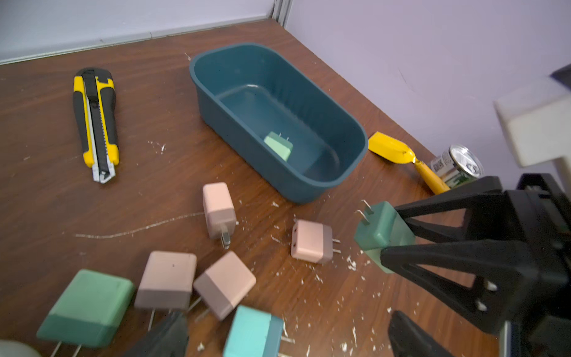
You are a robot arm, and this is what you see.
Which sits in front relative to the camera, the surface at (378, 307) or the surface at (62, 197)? Depth-wise, of the surface at (378, 307) and the surface at (62, 197), the nearer is the surface at (62, 197).
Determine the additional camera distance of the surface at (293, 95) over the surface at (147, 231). The surface at (293, 95) sits deeper in the scene than the surface at (147, 231), by 156 mm.
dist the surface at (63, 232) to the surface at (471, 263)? The segment joining the surface at (63, 232) and the surface at (471, 263) has a length of 329 mm.
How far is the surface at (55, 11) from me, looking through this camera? The surface at (55, 11) has a depth from the camera of 298 mm.
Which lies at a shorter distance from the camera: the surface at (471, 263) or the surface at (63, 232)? Between the surface at (63, 232) and the surface at (471, 263), the nearer to the camera turns out to be the surface at (471, 263).
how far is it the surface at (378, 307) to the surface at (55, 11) A string stretched from the surface at (378, 307) to the surface at (55, 11) would measure 561 mm.
